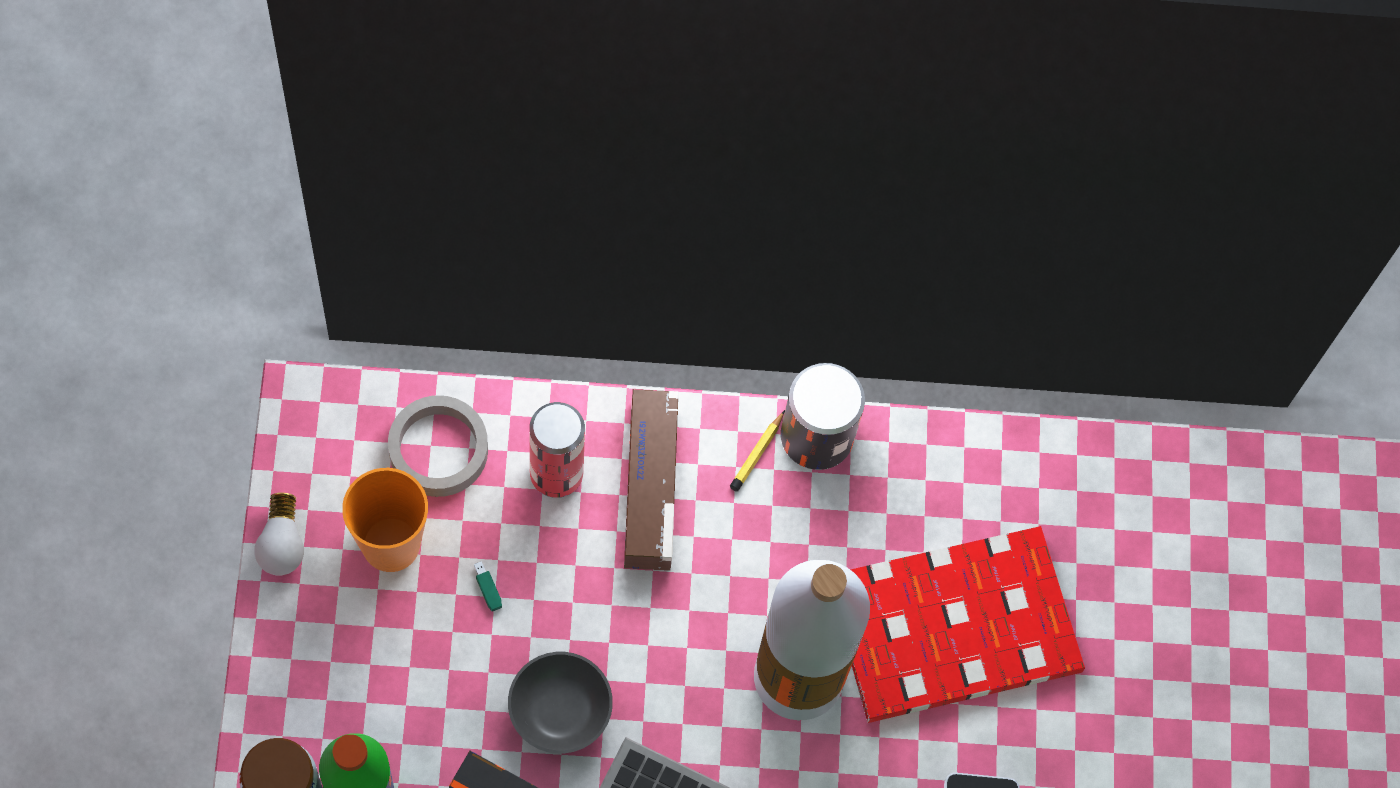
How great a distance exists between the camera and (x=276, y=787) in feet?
8.263

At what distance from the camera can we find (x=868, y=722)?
2717 mm

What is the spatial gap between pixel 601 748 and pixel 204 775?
808mm

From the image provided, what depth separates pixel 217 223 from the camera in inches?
141.16

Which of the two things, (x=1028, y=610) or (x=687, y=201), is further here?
(x=687, y=201)

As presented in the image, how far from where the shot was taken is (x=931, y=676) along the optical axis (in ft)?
8.935

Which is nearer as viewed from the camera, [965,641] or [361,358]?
[965,641]

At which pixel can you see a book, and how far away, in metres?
[962,625], 2.744 metres

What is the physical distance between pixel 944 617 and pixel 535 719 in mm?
410

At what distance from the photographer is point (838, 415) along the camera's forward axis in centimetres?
271.5

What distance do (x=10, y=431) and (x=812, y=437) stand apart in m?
1.213

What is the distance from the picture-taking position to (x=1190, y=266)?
3.187 meters

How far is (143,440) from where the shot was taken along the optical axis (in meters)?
3.475

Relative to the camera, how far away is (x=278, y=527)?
2716mm

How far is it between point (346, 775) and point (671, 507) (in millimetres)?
440

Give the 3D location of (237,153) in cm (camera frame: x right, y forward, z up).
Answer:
(-59.5, 362.2, 31.0)

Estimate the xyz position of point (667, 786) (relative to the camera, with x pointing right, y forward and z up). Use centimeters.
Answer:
(-3.1, 267.2, -37.3)

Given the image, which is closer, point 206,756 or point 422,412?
point 422,412
